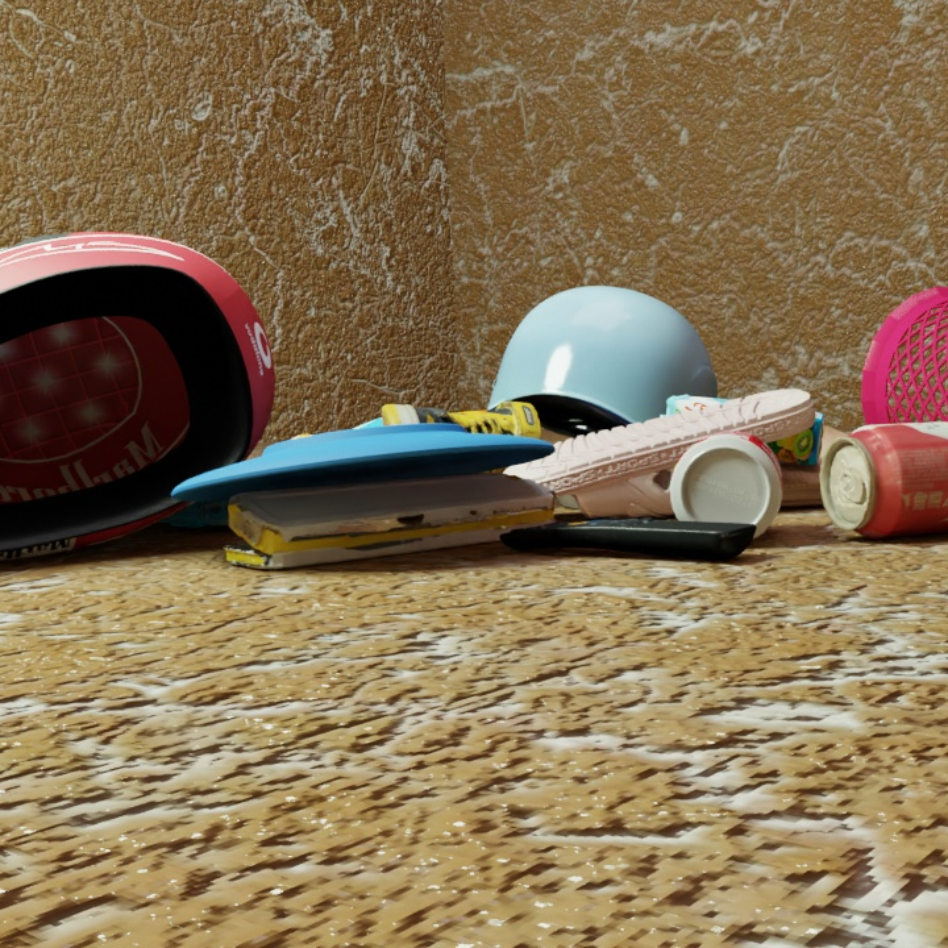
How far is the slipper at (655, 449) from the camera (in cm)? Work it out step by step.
Opposite edges: (504, 473), (812, 398)
Real size parallel to the image plane ≈ 23.3 cm
Size in the image = √((812 − 504)² + (473 − 398)²) = 317 px
Focal length ≈ 1210 px
Depth = focal length × real size / size in the image = 1210 × 23.3 / 317 = 88.9 cm
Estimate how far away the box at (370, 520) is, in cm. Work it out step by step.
Opposite edges: (235, 534), (555, 507)
Real size parallel to the image plane ≈ 19.5 cm
Size in the image = √((555 − 235)² + (534 − 507)²) = 321 px
Depth = focal length × real size / size in the image = 1210 × 19.5 / 321 = 73.5 cm
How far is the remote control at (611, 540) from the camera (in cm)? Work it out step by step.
Opposite edges: (509, 530), (752, 543)
Real size parallel to the image plane ≈ 13.5 cm
Size in the image = √((752 − 509)² + (543 − 530)²) = 243 px
Depth = focal length × real size / size in the image = 1210 × 13.5 / 243 = 67.2 cm
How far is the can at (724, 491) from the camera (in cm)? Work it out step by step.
Opposite edges: (668, 485), (781, 485)
Real size parallel to the image plane ≈ 6.8 cm
Size in the image = 781 − 668 = 113 px
Depth = focal length × real size / size in the image = 1210 × 6.8 / 113 = 72.8 cm
